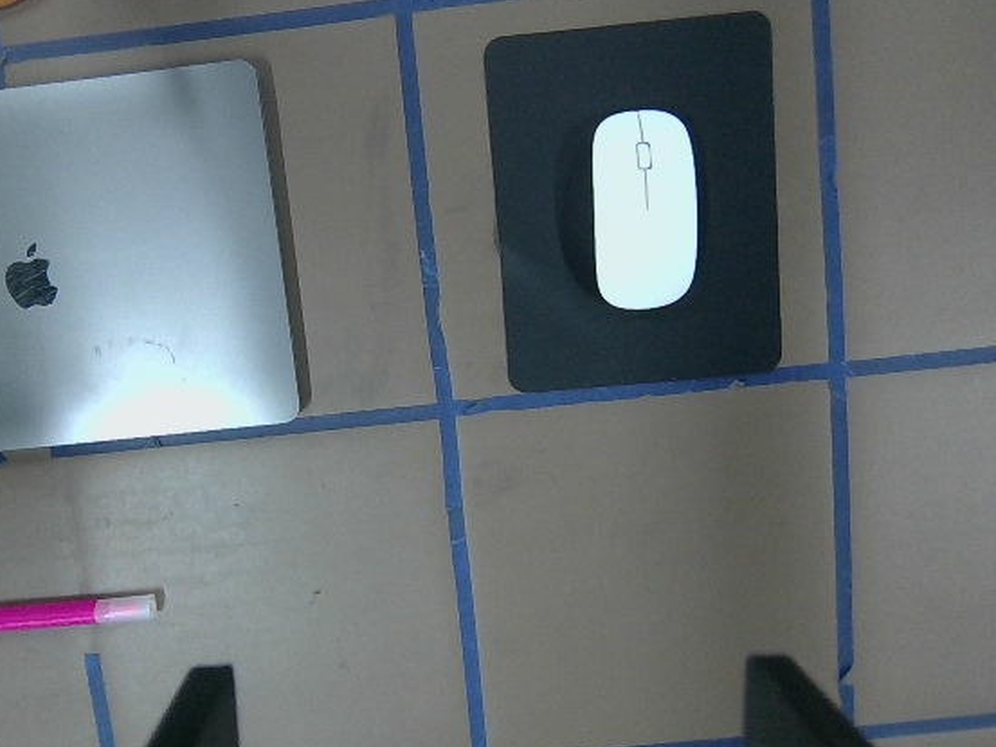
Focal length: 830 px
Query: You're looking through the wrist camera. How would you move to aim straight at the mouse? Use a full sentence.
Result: Aiming the tool tip at the mouse without moving forward requires 4.4 inches right and 4.7 inches up.
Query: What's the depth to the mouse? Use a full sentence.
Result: The mouse has a depth from the camera of 18.6 inches.
